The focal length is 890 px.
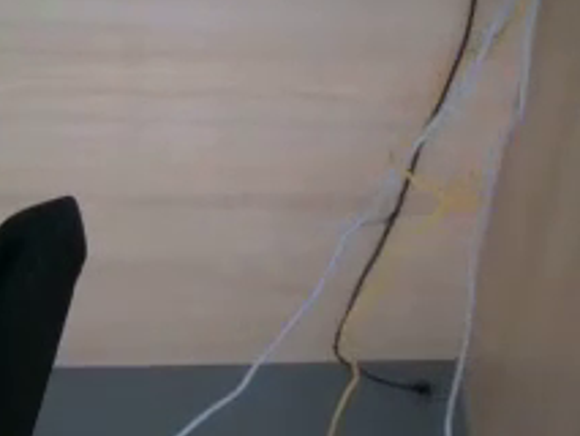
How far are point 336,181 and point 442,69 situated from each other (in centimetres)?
19.2

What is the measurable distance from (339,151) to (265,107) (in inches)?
3.99

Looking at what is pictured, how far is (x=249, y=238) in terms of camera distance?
3.773 ft

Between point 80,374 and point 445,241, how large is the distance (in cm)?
55.3

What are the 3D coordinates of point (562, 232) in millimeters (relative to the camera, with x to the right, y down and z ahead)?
(256, 17, 838)

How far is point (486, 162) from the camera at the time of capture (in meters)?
1.057

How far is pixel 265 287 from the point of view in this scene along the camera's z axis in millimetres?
1209

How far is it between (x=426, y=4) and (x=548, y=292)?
0.312 m

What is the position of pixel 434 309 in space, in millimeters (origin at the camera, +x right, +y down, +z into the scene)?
(201, 128, 1228)

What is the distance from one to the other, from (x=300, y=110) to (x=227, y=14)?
137 millimetres

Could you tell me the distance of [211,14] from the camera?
0.944 meters

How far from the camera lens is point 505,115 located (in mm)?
1012

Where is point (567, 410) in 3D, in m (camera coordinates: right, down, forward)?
(0.255, 0.177, 0.808)

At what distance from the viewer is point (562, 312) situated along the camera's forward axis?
2.733 ft

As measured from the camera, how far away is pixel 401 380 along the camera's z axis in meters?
1.281

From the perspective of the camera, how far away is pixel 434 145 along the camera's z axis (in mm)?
1044

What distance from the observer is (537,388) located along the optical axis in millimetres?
900
